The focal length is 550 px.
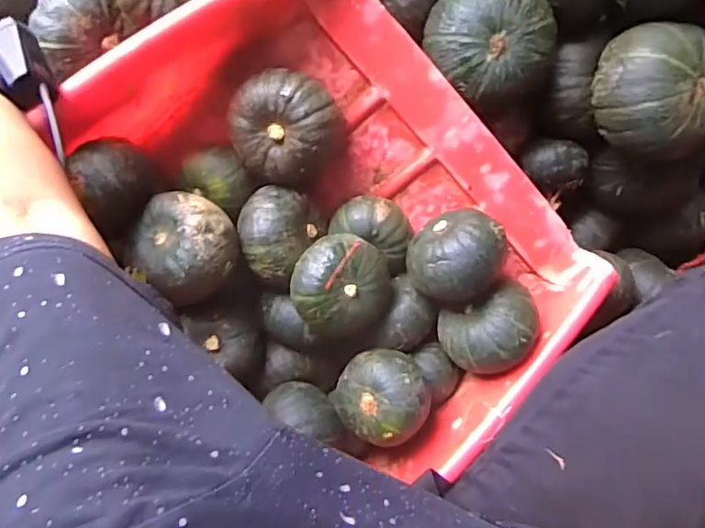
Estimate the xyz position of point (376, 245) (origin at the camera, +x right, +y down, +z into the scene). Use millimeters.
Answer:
(22, -17, 508)

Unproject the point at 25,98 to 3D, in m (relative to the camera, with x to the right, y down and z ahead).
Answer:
(-0.234, -0.119, 0.394)

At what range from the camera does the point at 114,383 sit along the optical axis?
0.235 metres

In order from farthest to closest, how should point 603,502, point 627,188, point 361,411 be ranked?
1. point 627,188
2. point 361,411
3. point 603,502

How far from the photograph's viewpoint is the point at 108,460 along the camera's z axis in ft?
0.671

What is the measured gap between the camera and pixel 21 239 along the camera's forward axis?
0.274m

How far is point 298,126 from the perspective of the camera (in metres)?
0.462

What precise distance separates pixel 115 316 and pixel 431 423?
14.15 inches

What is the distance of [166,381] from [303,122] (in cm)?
27.5

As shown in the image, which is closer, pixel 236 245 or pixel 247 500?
pixel 247 500

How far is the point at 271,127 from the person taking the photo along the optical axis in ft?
1.544

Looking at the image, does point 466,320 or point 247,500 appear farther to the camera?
point 466,320

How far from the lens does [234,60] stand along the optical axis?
49.3cm

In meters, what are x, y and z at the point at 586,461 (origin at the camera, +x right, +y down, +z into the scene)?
(0.172, 0.146, 0.405)

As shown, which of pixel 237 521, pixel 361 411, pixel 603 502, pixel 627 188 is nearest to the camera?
pixel 237 521

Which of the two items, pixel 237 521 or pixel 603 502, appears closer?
pixel 237 521

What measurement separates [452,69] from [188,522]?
0.406m

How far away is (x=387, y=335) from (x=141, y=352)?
0.281 m

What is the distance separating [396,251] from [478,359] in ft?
0.404

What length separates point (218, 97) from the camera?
534 millimetres

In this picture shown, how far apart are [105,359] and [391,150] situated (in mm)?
348

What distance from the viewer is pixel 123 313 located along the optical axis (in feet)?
0.874

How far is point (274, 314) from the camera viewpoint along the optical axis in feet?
1.693
